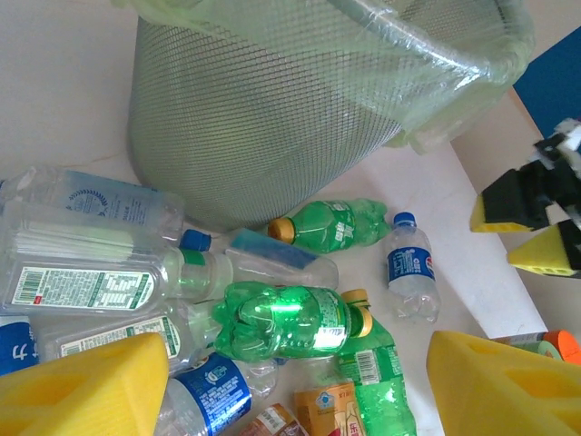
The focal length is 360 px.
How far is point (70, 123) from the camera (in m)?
0.354
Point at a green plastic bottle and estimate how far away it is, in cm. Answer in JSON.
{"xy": [325, 226], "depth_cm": 39.6}
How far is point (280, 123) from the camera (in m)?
0.224
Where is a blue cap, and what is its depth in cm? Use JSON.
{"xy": [194, 240], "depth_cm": 32.7}
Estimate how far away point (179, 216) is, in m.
0.313
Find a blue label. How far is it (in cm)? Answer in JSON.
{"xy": [216, 385], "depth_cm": 26.8}
